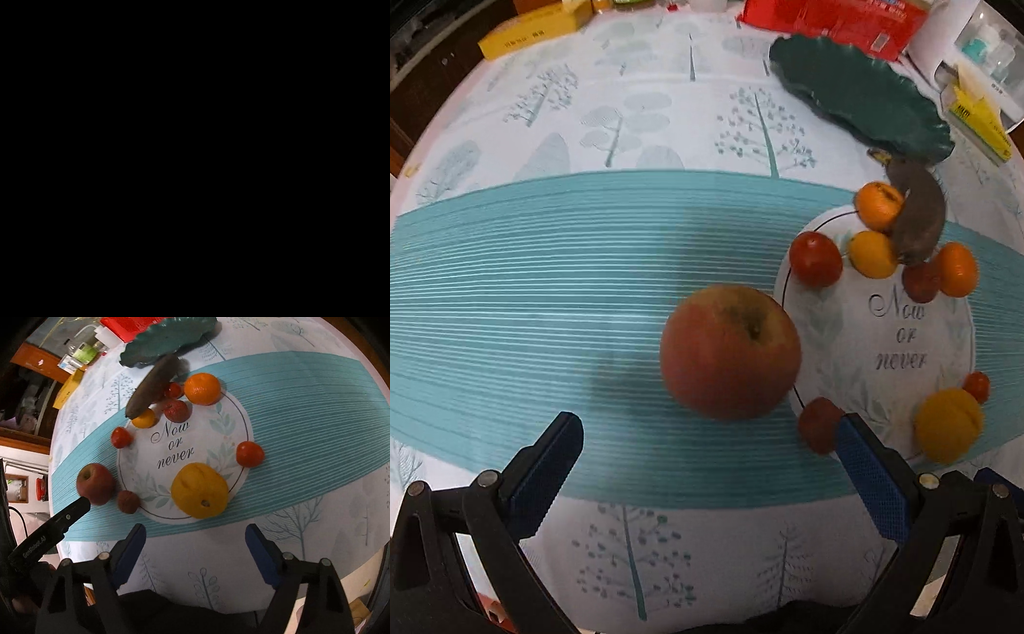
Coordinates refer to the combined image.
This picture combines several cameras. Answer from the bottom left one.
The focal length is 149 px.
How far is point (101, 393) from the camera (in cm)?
26.6
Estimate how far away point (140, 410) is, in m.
0.154
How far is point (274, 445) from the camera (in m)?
0.148
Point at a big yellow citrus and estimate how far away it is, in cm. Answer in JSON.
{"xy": [199, 490], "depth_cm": 12.3}
